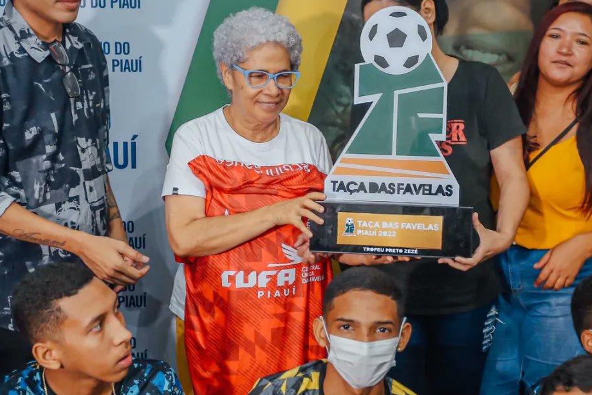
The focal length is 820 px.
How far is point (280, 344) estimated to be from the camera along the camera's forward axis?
2.69 metres

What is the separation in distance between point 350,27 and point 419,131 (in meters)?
1.12

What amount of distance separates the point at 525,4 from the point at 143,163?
1.80m

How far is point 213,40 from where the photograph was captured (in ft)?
10.7

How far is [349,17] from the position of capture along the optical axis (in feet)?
11.6

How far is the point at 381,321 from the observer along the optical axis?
2.33 metres

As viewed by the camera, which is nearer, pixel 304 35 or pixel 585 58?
pixel 585 58

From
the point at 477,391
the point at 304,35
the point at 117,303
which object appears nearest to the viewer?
the point at 117,303

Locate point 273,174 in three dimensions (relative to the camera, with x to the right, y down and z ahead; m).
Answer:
(-0.07, -0.07, 2.69)

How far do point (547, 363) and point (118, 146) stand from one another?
1936 millimetres

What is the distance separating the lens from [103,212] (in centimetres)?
282

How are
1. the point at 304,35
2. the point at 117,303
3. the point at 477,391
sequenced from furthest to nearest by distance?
1. the point at 304,35
2. the point at 477,391
3. the point at 117,303

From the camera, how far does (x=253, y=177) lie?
268cm

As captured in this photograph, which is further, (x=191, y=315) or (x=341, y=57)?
(x=341, y=57)

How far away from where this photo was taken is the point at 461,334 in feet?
9.40

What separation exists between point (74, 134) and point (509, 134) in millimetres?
1442

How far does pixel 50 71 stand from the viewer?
2.63 meters

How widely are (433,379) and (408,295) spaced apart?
328 millimetres

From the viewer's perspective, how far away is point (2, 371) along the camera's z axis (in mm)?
2639

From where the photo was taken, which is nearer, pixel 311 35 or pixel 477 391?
pixel 477 391

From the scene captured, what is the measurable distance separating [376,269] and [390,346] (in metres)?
0.30

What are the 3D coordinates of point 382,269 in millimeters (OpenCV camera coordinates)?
(303, 250, 2849)

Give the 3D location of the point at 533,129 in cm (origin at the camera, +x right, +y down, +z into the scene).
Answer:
(84, -24, 285)
